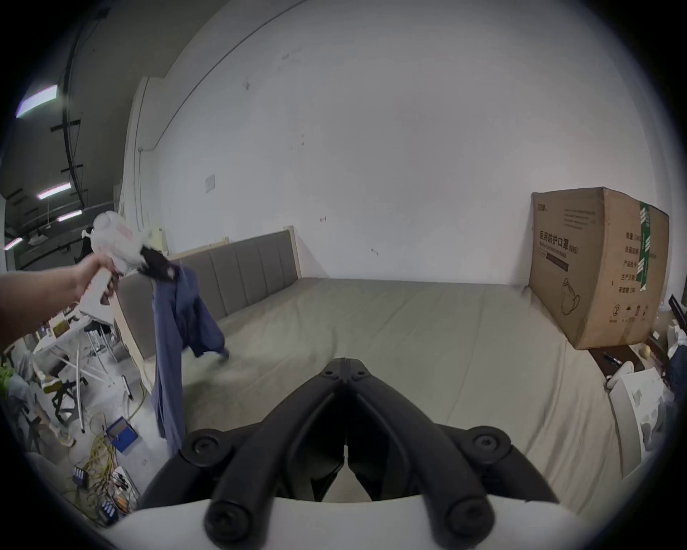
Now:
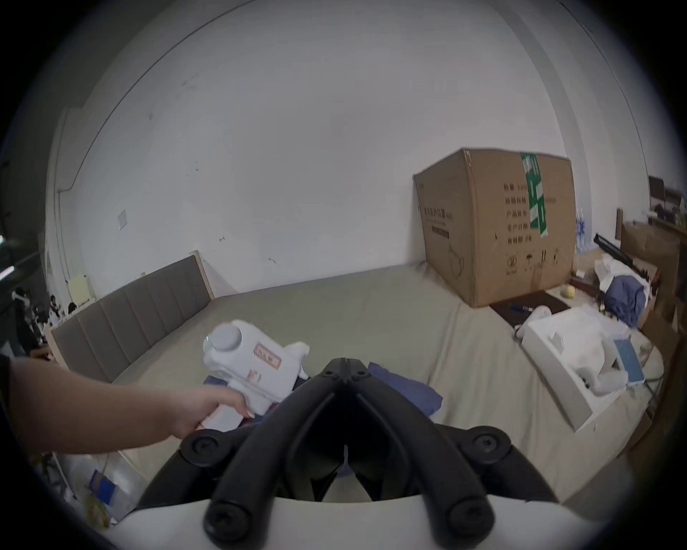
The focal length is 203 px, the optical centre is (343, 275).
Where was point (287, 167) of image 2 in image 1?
[406, 158]
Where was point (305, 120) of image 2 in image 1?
[428, 112]
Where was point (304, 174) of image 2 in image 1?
[424, 168]
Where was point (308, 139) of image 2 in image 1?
[430, 133]
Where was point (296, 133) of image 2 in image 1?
[418, 124]
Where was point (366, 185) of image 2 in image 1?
[487, 193]
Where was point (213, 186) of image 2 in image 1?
[319, 164]
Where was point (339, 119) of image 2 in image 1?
[463, 117]
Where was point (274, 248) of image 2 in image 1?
[379, 240]
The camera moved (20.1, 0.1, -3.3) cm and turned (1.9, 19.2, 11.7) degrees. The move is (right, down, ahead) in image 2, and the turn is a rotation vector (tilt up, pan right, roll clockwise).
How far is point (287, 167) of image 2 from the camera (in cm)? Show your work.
In image 1: (406, 158)
Lens distortion: too large to triangulate
Depth: about 104.7 cm
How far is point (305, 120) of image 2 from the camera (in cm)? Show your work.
In image 1: (428, 112)
Lens distortion: too large to triangulate
Depth: about 94.4 cm
